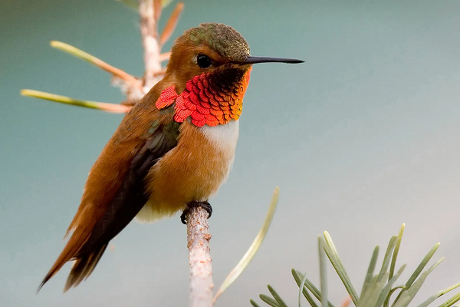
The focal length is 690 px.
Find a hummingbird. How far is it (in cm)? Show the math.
Location: (165, 145)
Edges: (38, 288), (243, 39)
Apparent size = sqrt((243 - 38)**2 + (288 - 39)**2) = 323 px
Actual size ~ 7.2 cm
Distance from the camera = focal length * actual size / apparent size = 690 * 7.2 / 323 = 15.4 cm
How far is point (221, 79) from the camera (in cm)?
15.2
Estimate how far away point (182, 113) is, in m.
0.154
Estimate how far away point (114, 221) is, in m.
0.153
